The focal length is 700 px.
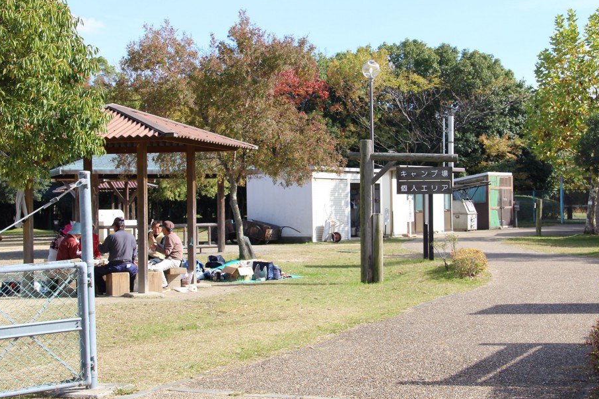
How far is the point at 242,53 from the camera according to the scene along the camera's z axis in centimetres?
1817

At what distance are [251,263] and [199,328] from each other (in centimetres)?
652

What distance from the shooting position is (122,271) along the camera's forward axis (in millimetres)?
12431

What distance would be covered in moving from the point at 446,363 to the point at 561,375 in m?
1.06

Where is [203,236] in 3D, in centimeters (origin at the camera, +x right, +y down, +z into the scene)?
(-465, 181, 3405)

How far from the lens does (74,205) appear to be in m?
23.0

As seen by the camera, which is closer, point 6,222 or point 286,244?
point 286,244

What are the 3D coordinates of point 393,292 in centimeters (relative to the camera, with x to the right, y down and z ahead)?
(164, 162, 1225)

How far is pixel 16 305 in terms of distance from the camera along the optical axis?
414 inches

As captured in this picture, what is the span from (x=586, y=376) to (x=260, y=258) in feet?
46.1

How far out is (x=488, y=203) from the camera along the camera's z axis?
117ft

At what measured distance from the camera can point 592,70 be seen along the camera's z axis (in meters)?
24.7

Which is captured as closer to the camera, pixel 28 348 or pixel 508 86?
pixel 28 348

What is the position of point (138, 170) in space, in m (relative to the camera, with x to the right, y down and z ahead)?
(-2.94, -0.52, 12.78)

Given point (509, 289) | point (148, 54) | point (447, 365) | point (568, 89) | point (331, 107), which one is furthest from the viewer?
point (331, 107)

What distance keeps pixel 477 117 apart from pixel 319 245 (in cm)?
1971

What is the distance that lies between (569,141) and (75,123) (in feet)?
65.2

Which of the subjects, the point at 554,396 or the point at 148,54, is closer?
the point at 554,396

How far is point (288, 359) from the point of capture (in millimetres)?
7102

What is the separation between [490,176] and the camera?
35.0 metres

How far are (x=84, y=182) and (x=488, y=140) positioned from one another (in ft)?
127

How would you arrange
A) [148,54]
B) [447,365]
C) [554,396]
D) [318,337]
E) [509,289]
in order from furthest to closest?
[148,54] > [509,289] > [318,337] > [447,365] > [554,396]

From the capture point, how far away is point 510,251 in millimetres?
20509
